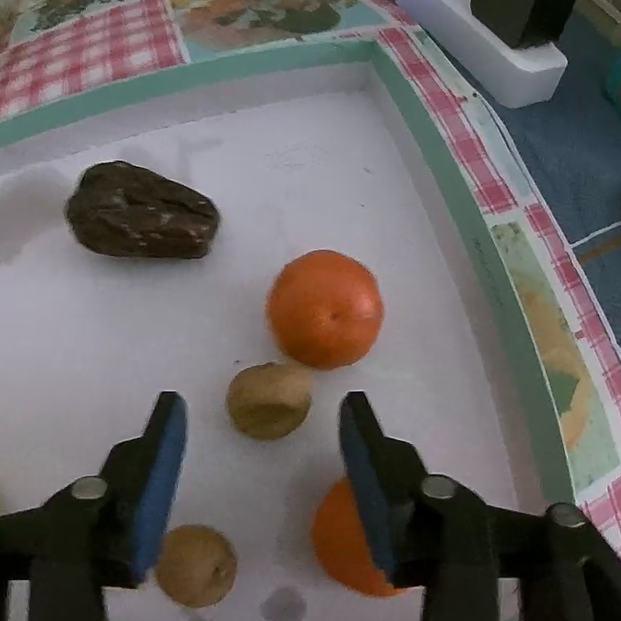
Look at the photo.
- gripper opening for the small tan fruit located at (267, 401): 0.025 metres.
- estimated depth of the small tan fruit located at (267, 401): 0.123 metres.
